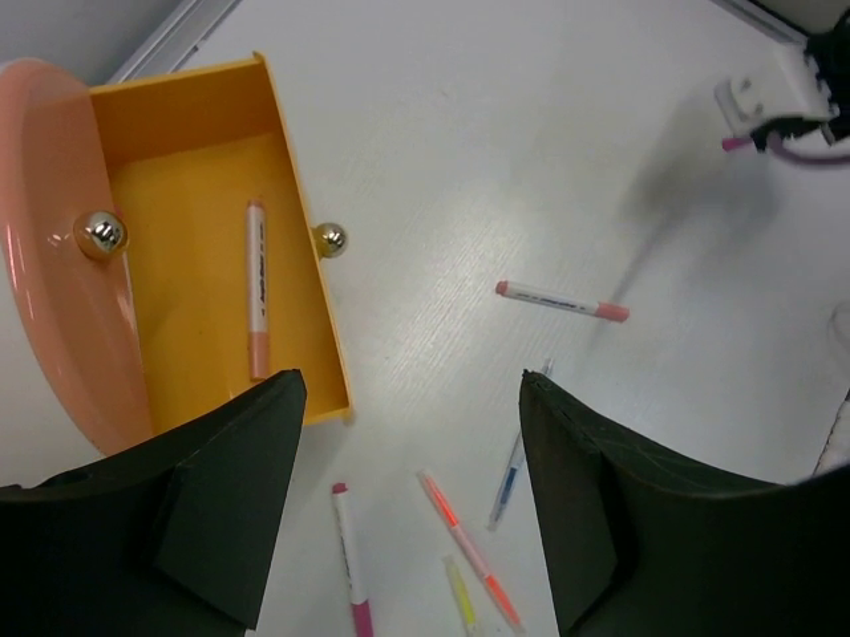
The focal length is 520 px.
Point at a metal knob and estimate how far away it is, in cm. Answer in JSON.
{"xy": [98, 231], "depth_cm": 23.3}
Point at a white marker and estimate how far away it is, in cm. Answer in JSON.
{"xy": [511, 291], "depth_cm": 47.0}
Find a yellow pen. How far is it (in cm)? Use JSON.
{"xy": [453, 571], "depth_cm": 42.4}
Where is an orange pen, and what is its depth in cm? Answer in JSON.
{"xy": [500, 597], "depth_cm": 42.2}
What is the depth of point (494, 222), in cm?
48.7
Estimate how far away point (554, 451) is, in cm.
11.1
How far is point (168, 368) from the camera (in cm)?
33.4
